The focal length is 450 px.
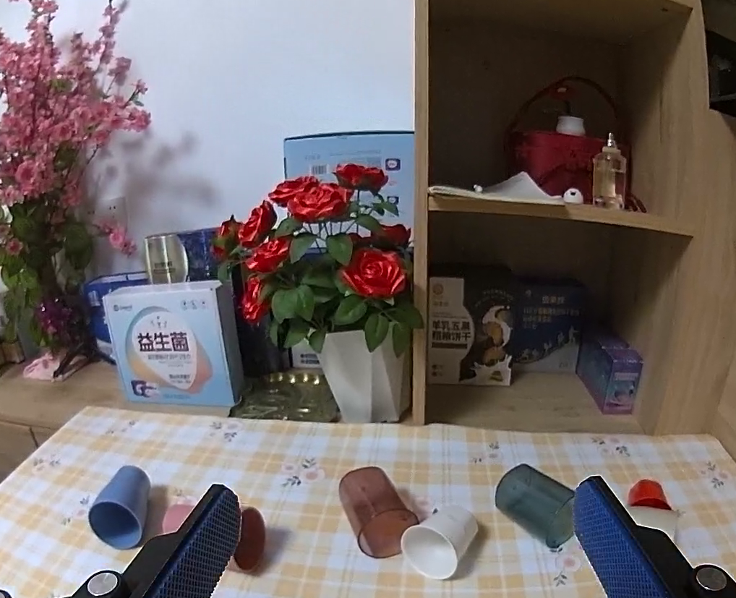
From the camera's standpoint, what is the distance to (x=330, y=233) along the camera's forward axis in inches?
24.06

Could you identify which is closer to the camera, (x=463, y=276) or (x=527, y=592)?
(x=527, y=592)

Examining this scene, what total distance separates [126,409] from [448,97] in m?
0.93

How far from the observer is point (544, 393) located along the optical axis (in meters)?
0.83

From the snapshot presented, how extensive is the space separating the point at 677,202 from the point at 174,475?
885 millimetres

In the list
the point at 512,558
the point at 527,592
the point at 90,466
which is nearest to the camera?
the point at 527,592

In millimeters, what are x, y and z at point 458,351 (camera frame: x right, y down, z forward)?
(177, 100, 862)

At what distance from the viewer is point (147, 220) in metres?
1.06

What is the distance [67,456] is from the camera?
1.995ft

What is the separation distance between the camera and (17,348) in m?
1.12

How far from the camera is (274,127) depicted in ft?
3.14

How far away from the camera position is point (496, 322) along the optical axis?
83.8 cm

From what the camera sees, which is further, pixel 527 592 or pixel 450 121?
pixel 450 121

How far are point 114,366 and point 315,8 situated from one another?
3.311ft

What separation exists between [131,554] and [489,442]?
53.3cm

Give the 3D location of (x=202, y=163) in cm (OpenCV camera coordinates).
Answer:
(-39.9, -33.9, 100.4)

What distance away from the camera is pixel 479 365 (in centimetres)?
86.5
